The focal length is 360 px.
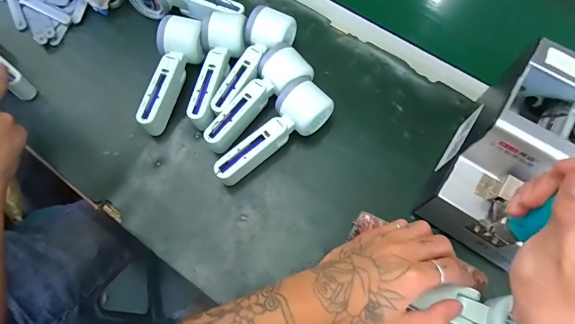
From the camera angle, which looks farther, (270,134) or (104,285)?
(104,285)

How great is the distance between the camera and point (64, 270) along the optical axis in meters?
0.58

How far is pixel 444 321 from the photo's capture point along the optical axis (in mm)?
315

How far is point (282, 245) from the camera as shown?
424 millimetres

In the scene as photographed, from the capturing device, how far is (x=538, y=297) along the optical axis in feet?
0.81

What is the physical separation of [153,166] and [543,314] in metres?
0.42

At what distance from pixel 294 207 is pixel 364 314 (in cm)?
16.7

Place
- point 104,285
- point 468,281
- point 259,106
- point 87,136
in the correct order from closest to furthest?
point 468,281 < point 259,106 < point 87,136 < point 104,285

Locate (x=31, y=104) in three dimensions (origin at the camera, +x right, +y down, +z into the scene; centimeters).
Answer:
(-34.8, -7.8, 48.6)

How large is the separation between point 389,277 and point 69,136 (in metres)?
0.47

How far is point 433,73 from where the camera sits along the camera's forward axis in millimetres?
503

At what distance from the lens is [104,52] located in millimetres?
557

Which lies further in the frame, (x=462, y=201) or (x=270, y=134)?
(x=270, y=134)

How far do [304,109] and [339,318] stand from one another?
23.7 centimetres

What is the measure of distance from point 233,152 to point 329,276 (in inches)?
7.17

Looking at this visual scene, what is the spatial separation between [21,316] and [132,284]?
635mm

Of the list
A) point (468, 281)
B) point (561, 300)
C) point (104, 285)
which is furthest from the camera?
point (104, 285)

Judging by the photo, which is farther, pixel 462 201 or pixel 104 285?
pixel 104 285

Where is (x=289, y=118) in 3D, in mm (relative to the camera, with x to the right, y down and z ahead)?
(3, -53, 442)

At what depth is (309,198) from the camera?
1.473 feet

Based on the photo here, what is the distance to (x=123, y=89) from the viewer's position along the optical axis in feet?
1.85

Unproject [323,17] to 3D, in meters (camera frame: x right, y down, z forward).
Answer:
(0.056, -0.221, 0.544)

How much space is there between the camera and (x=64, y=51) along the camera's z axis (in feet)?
1.80
